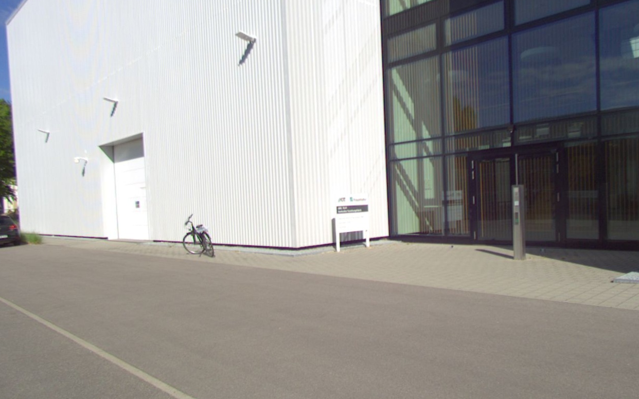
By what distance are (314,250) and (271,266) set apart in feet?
8.30

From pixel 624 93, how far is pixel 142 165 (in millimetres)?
18165

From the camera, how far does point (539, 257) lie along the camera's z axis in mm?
10513

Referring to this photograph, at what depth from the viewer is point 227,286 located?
9189mm

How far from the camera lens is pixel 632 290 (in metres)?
6.75

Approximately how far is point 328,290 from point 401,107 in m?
10.1

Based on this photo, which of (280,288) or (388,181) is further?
(388,181)

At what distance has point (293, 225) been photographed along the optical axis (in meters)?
13.8

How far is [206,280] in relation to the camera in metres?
10.0

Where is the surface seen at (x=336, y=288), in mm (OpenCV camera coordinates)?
(281, 1422, 8370)

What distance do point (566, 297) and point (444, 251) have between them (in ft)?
20.1

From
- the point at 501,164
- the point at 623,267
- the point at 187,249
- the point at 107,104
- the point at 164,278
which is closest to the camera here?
the point at 623,267

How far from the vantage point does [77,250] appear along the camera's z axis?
19.6 m

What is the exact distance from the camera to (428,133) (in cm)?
1793

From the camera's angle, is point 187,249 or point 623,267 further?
point 187,249

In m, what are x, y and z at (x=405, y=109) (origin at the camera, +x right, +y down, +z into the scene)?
(2.64, -2.66, 15.76)

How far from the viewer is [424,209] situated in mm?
15384

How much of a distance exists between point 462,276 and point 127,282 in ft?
21.6

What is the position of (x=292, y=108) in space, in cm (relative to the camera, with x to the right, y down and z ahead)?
(-72, -237, 1384)

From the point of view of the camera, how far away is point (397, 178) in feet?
54.1

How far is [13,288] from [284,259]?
19.0 ft

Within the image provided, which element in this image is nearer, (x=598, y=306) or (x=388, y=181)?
(x=598, y=306)

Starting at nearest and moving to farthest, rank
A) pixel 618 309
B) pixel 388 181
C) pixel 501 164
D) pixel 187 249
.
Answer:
pixel 618 309, pixel 501 164, pixel 187 249, pixel 388 181
